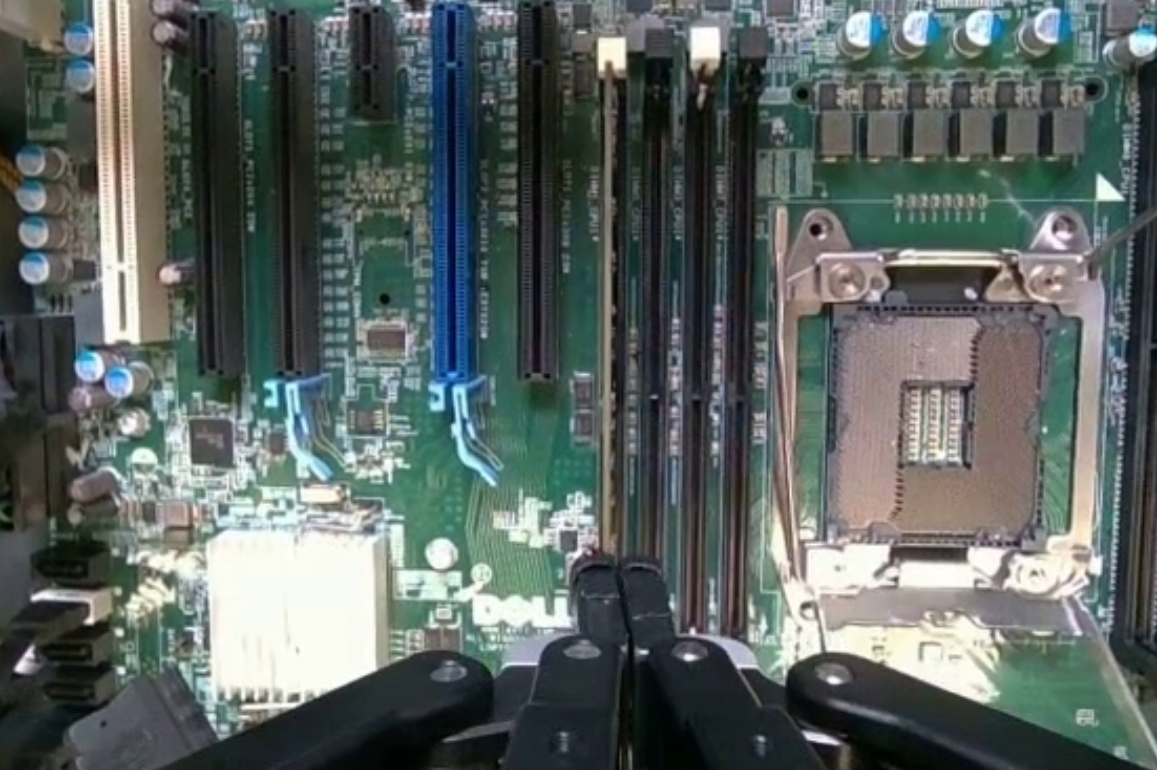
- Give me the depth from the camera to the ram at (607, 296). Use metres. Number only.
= 0.184
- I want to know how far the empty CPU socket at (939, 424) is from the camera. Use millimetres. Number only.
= 199
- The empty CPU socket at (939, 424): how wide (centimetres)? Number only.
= 4.8
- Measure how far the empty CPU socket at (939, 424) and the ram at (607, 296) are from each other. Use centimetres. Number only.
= 8.8
